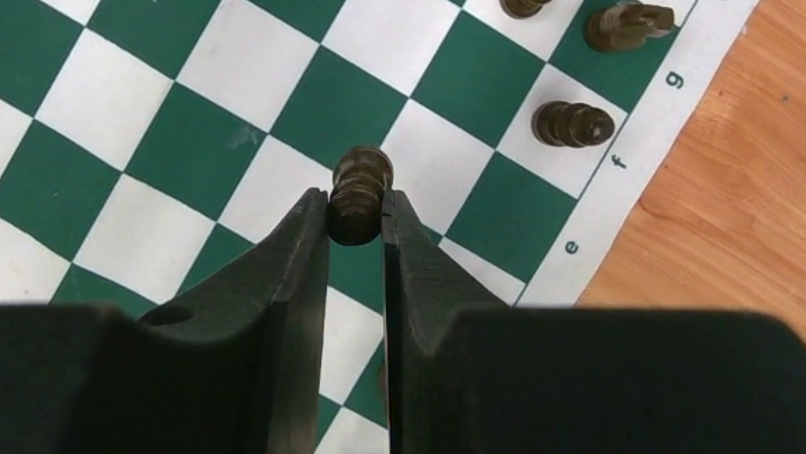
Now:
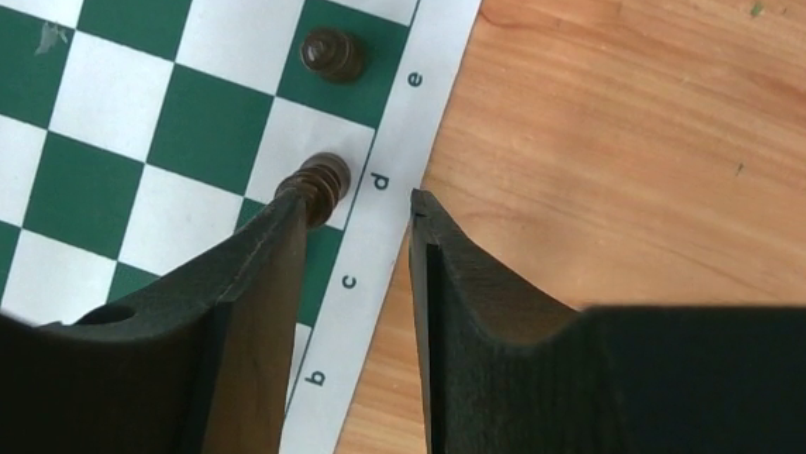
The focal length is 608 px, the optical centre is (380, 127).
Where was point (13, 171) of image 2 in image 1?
[172, 255]
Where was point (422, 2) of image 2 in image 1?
[593, 180]
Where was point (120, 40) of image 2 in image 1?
[310, 154]
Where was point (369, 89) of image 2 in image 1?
[529, 248]
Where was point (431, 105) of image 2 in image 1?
[580, 272]
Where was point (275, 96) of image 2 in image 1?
[444, 236]
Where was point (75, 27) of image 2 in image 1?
[268, 131]
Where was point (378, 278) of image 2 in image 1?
hidden
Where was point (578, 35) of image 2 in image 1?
[715, 237]
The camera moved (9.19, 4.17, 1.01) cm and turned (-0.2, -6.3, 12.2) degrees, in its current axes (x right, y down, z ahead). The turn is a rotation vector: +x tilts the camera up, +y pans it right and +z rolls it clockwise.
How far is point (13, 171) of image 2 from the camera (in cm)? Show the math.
In image 1: (172, 255)
Lens distortion: small
With the camera's turn undone = (172, 255) rotated by (0.2, 6.3, -12.2) degrees = (274, 282)
Parallax in x = 274 - 13 = 261 px
Pixels from centre = 274 - 380 = -106 px
Depth = (focal length × move right - pixels from centre × move ahead) / parallax = (608 × 9.19 - (-106) × 1.01) / 261 = (5587.52 - (-107.06)) / 261 = 5694.58 / 261 = 21.8 cm
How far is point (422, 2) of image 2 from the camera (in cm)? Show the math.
In image 1: (593, 180)
Lens distortion: small
With the camera's turn undone = (593, 180) rotated by (0.2, 6.3, -12.2) degrees = (677, 125)
Parallax in x = 677 - 422 = 255 px
Pixels from centre = 677 - 380 = 297 px
Depth = (focal length × move right - pixels from centre × move ahead) / parallax = (608 × 9.19 - 297 × 1.01) / 255 = (5587.52 - 299.97) / 255 = 5287.55 / 255 = 20.7 cm
